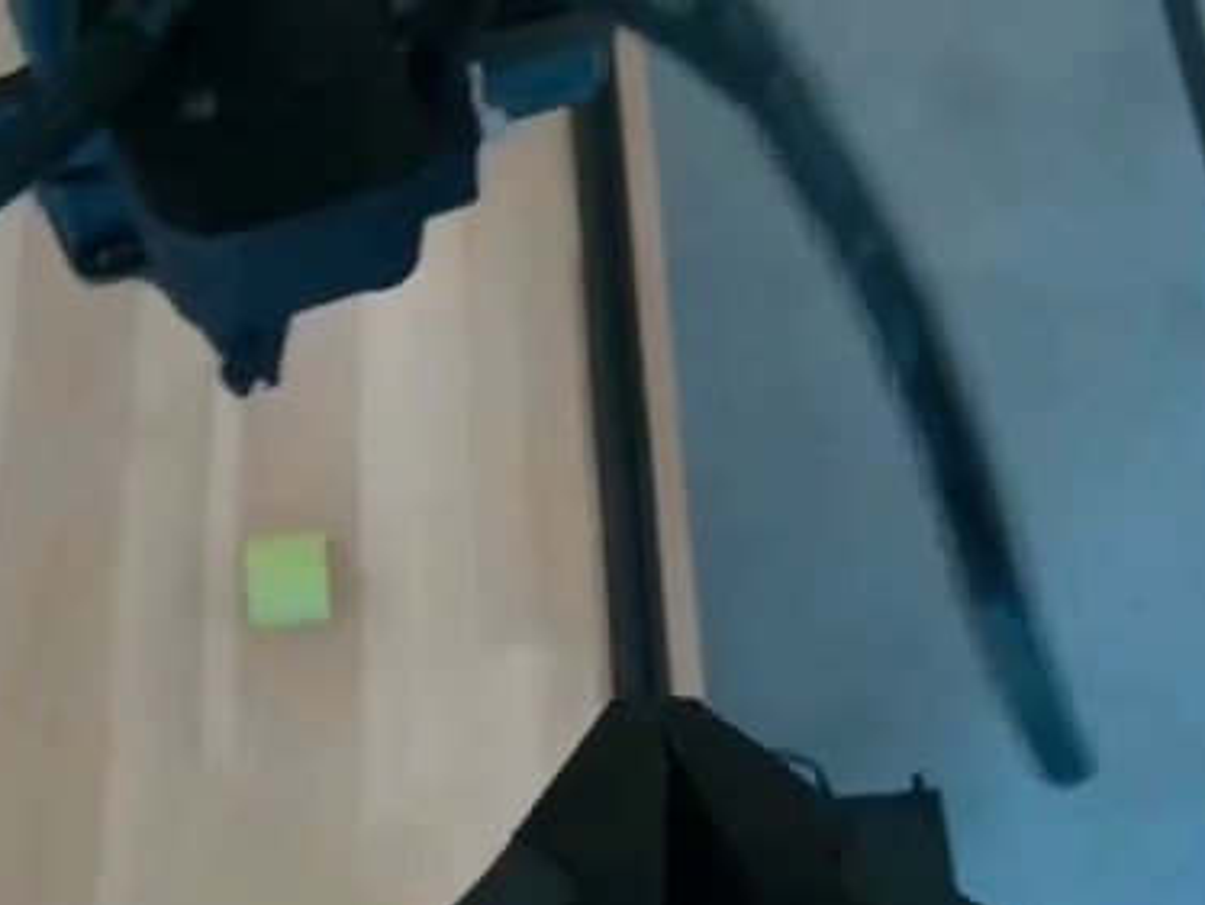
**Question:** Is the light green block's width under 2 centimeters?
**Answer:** no

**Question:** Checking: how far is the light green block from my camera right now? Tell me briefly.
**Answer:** The camera is 41 centimeters from the light green block.

